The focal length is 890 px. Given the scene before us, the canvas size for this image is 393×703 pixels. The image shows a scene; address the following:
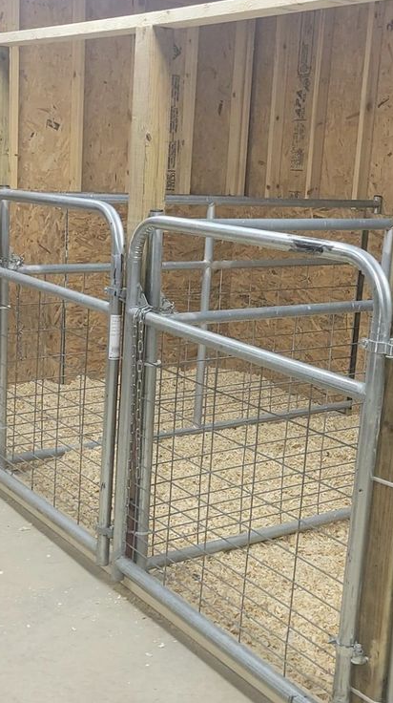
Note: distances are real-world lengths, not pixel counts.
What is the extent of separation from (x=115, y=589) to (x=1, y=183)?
1.74 m

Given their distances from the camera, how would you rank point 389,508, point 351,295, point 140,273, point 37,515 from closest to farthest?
point 389,508, point 140,273, point 37,515, point 351,295

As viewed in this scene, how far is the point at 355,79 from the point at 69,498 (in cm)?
291

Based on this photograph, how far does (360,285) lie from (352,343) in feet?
1.23

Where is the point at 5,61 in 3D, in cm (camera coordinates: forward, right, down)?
(373, -79, -119)

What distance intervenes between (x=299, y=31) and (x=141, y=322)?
127 inches

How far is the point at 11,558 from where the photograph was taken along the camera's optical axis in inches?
122

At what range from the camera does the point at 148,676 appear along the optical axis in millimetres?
2459

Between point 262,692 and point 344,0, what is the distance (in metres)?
1.77

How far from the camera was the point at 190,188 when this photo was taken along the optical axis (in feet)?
19.1

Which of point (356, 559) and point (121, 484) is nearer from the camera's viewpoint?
point (356, 559)

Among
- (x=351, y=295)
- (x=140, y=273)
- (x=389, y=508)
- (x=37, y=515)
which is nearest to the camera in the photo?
(x=389, y=508)

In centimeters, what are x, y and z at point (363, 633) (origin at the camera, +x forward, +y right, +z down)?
(206, 39, 66)

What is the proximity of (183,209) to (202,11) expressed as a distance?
10.4 feet

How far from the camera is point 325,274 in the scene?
5.33 metres

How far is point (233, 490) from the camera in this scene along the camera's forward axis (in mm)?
3792

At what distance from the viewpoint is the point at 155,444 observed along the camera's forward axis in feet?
11.8

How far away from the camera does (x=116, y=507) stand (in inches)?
115

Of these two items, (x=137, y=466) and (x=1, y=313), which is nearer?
(x=137, y=466)

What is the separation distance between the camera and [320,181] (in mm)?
5287

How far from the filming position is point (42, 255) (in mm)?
5356

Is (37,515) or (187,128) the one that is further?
(187,128)

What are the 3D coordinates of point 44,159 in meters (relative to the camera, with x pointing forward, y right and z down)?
(5.23, -0.88, -1.11)
